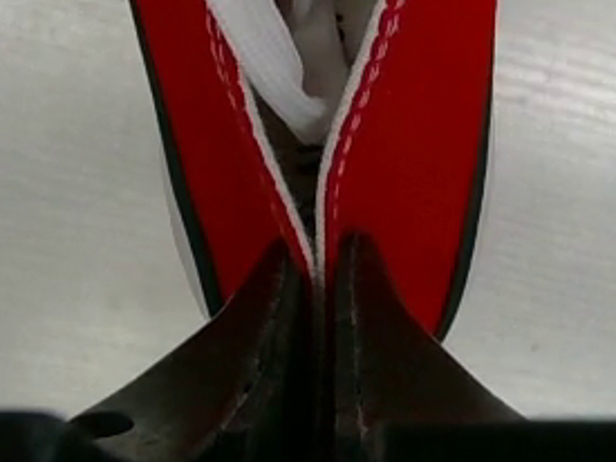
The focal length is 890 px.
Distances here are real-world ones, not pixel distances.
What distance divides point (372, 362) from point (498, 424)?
58 millimetres

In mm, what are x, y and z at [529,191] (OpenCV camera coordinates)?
(62, -11, 247)

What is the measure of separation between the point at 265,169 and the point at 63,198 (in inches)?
4.88

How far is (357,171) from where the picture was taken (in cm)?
13.2

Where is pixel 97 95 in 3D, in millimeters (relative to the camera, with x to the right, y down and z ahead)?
(-56, -36, 237)

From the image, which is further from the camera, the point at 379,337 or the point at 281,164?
the point at 281,164

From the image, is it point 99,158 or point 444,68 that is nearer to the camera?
point 444,68

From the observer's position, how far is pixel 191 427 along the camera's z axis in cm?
7.5

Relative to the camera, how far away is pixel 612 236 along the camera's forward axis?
250 millimetres

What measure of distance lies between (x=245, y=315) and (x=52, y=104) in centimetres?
14.8

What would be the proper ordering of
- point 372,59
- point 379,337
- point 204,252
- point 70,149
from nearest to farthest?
point 379,337, point 372,59, point 204,252, point 70,149

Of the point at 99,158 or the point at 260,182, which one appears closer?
the point at 260,182

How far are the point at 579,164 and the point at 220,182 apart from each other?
0.140 meters

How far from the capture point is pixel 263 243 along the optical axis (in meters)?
0.138

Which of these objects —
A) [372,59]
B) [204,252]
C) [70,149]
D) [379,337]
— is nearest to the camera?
[379,337]

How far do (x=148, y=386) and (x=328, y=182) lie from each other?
51mm

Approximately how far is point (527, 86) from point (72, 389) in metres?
0.150

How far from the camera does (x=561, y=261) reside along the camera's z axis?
25.0 centimetres

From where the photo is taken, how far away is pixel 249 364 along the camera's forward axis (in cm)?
9.3

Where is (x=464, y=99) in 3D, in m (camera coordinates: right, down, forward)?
(0.025, -0.021, 0.141)

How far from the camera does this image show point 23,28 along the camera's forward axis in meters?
0.233

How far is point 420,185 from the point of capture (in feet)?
0.460

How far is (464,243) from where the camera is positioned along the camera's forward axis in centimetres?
15.3
